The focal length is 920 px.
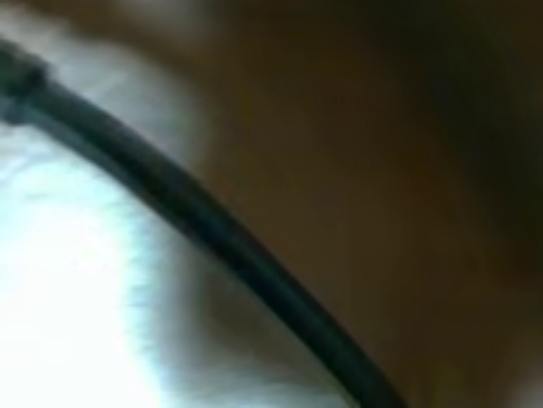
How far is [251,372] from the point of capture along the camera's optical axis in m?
0.11

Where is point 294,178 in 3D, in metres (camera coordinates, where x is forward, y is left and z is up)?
(0.101, -0.003, 0.003)

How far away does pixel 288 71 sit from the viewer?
0.322 ft

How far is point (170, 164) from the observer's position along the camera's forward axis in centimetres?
9.9

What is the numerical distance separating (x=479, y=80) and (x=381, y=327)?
30 millimetres

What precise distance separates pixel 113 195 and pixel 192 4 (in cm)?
2.2

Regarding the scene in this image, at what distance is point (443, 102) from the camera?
97 mm

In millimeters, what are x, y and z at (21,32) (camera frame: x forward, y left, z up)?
(100, 25, 18)

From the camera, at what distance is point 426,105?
0.10 m

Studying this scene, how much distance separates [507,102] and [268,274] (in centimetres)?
3.2

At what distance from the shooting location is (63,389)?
0.11 m

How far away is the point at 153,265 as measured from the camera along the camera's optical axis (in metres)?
0.11

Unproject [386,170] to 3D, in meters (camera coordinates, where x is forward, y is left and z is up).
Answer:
(0.100, -0.013, 0.004)

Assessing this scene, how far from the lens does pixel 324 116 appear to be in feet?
0.33

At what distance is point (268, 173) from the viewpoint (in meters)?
0.10
